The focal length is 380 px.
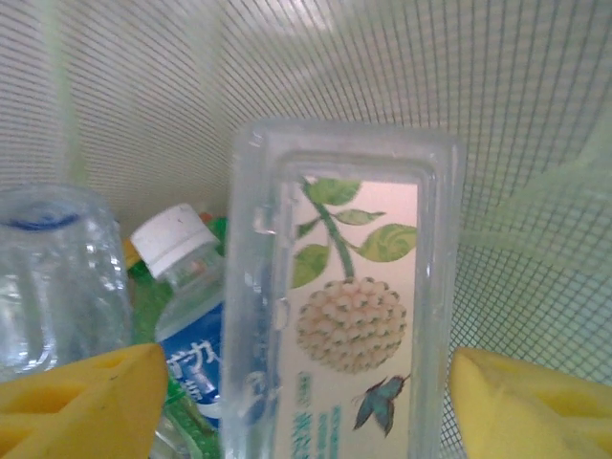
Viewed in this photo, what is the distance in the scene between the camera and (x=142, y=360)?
82mm

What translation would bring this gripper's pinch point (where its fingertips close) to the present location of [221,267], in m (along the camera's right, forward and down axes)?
(-0.036, 0.062, -0.018)

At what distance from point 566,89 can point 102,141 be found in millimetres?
149

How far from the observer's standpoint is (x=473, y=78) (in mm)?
100

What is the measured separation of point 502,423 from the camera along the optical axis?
72 millimetres

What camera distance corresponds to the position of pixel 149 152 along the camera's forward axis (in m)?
0.153

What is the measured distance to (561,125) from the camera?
9.4 centimetres

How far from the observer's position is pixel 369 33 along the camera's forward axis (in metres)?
0.101

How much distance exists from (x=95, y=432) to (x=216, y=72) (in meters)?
0.105

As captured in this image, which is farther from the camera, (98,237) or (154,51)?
(98,237)

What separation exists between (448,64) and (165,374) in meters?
0.110

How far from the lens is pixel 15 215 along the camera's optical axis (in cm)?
14.3

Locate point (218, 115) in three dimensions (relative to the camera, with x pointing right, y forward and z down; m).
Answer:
(-0.033, 0.143, -0.044)

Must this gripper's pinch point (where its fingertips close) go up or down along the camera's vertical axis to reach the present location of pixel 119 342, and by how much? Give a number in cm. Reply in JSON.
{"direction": "down", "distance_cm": 2.3}

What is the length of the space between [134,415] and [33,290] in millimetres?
103

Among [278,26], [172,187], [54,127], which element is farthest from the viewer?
[172,187]

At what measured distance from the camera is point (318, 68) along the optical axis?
118 mm

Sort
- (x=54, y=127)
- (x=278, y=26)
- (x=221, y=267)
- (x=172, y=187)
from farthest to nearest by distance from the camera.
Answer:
(x=172, y=187) > (x=221, y=267) > (x=54, y=127) > (x=278, y=26)

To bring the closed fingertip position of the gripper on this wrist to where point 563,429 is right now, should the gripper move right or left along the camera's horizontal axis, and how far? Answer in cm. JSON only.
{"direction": "right", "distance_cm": 3.9}

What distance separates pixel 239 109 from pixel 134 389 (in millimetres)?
101

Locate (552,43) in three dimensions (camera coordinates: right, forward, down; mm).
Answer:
(56, 84, -42)

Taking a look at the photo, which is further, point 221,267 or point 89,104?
point 221,267

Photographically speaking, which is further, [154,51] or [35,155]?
[35,155]

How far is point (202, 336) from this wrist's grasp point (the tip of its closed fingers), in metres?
0.061

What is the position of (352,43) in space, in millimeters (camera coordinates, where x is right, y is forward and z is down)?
(14, 106, -53)

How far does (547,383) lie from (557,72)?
0.069 metres

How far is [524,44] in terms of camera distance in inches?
3.42
